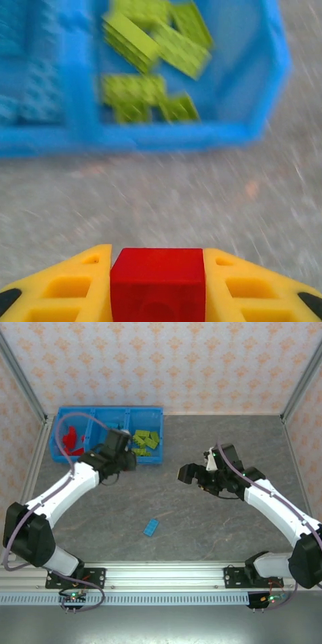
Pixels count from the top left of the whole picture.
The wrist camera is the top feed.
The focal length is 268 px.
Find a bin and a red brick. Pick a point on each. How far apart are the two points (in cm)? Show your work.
Bin: at (144, 135), depth ≈ 22.3 cm
Red brick: at (156, 293), depth ≈ 7.8 cm
Offset in the image plane ≈ 6.2 cm
Depth offset = 22.3 − 7.8 = 14.5 cm
Straight-line distance = √(offset in the image plane² + depth offset²) = √(6.2² + 14.5²) = 15.8 cm
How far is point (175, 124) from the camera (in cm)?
22.8
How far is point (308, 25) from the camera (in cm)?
34.9
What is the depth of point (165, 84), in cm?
29.5
